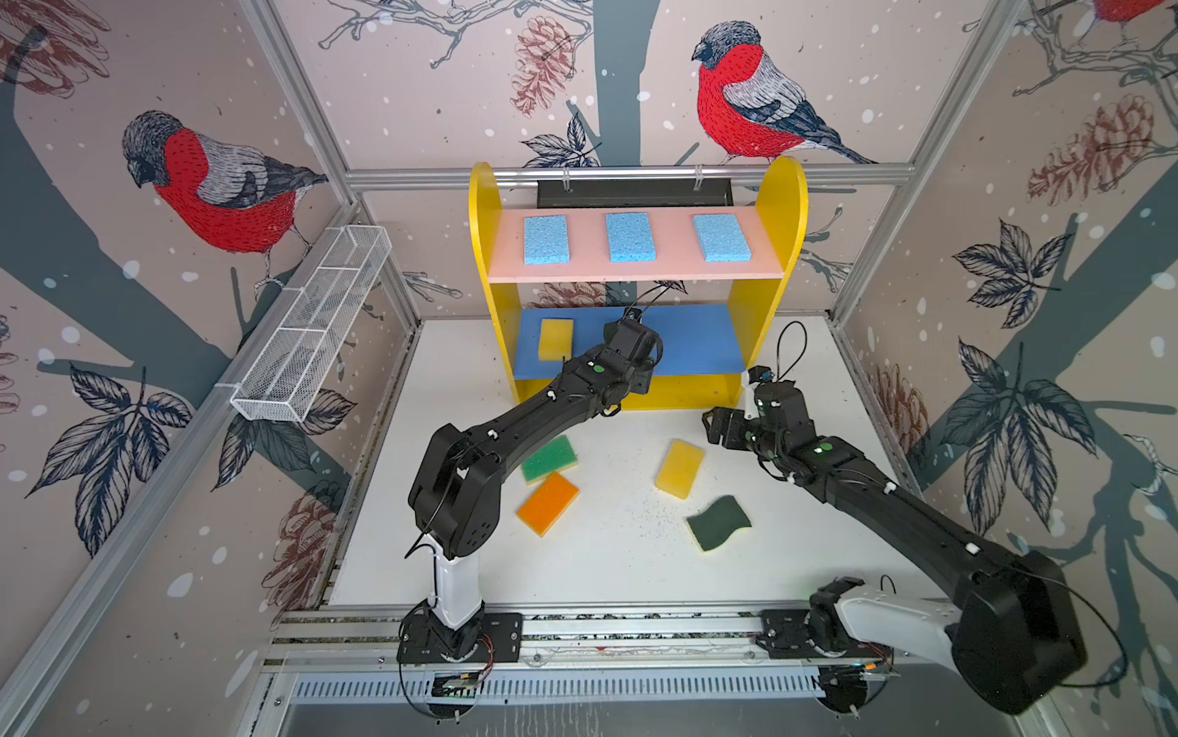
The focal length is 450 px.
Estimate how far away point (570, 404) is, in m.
0.581
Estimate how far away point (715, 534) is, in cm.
84.5
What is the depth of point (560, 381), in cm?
59.5
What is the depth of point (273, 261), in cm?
77.7
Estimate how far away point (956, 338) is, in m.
0.829
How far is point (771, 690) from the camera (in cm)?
70.4
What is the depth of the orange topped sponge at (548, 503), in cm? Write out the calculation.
Edge pixels: (527, 525), (570, 481)
Physical size ≈ 11.9 cm
Apparent size = sqrt((570 - 527)^2 + (525 - 481)^2) = 62 px
Distance = focal length * physical size / apparent size = 450 * 11.9 / 62 = 86.4 cm
